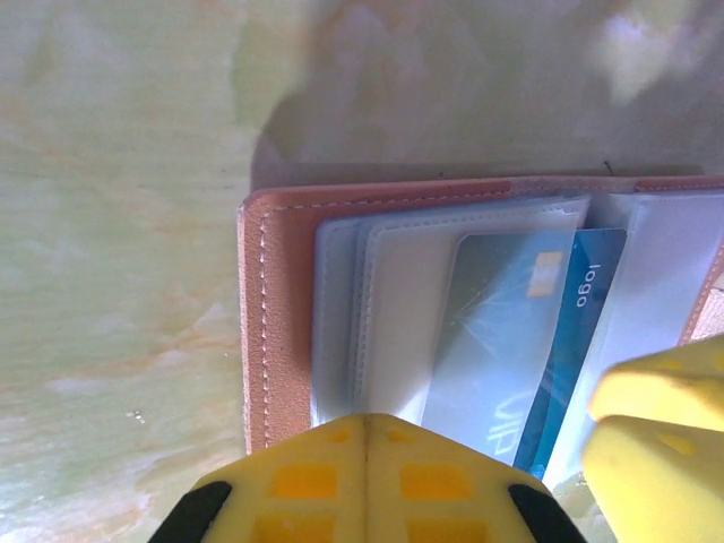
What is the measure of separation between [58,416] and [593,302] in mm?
118

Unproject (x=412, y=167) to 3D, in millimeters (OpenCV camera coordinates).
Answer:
(10, -20, 88)

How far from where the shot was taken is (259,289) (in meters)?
0.08

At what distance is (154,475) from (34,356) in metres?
0.03

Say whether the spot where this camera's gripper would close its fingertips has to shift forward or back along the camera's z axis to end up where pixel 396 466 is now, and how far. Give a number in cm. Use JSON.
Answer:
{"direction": "back", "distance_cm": 2.6}

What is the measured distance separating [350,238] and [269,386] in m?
0.03

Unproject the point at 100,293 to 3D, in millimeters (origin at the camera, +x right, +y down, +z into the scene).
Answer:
(-41, 4, 70)

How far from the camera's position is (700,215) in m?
0.12

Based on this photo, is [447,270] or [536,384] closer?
[447,270]

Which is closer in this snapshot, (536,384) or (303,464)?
(303,464)

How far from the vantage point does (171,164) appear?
0.07m

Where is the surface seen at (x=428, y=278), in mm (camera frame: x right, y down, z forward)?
(13, 1, 85)

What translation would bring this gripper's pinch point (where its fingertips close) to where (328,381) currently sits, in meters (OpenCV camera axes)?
(-0.008, -0.008, -0.009)

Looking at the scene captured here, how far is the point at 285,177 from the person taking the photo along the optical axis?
0.251 ft

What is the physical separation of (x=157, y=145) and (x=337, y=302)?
0.126 ft

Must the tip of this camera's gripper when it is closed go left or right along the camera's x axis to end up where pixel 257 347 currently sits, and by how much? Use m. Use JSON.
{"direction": "left", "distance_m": 0.020}

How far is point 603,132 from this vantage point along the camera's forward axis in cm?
11.0

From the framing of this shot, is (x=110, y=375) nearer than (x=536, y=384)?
Yes

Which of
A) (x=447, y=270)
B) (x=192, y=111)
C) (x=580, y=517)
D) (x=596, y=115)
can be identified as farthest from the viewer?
(x=580, y=517)

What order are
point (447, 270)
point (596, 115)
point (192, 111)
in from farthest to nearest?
point (596, 115) > point (447, 270) > point (192, 111)

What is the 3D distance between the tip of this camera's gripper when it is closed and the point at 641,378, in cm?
6.4

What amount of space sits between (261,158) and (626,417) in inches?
3.40

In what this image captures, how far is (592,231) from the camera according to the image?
103mm

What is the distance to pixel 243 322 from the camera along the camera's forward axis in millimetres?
79

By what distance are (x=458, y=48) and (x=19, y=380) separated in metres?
0.09

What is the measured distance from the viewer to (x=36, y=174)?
60mm

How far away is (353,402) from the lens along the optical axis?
90 millimetres
